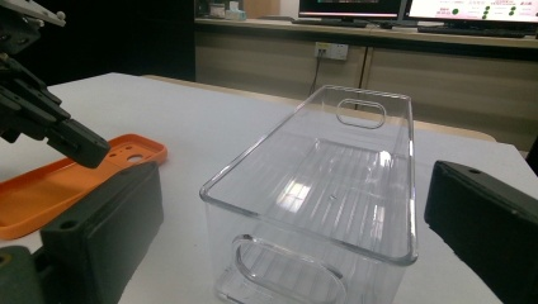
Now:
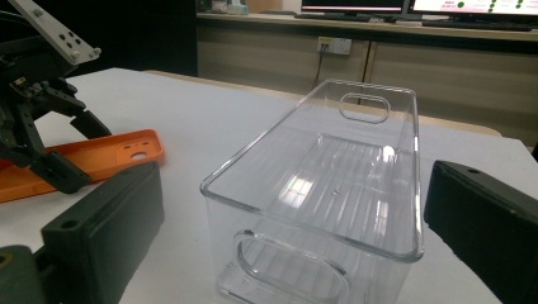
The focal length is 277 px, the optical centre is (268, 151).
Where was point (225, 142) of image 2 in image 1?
[223, 147]
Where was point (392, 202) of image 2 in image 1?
[388, 206]
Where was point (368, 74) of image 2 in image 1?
[365, 79]
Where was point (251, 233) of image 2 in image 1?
[250, 238]
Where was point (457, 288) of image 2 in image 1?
[452, 291]
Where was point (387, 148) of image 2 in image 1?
[384, 153]
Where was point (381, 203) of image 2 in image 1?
[377, 207]
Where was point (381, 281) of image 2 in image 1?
[377, 284]
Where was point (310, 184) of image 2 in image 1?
[307, 188]
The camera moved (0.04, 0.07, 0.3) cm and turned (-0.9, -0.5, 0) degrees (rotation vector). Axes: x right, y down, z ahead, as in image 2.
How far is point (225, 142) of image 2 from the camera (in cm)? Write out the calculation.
Same point in image 1: (223, 147)
Lens distortion: small
Without the rotation = (223, 147) rotated by (0.9, 0.5, 0) degrees = (225, 143)
Shift in y = 143 − 142 = 1 px, too small to triangulate
Depth by eye ≈ 33.7 cm
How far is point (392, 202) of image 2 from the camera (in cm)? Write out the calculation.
Same point in image 1: (388, 206)
Lens distortion: small
Without the rotation = (388, 206) rotated by (0.9, 0.5, 0) degrees = (391, 202)
Shift in x = 391 − 392 = -1 px, too small to triangulate
Depth by eye ≈ 22.6 cm
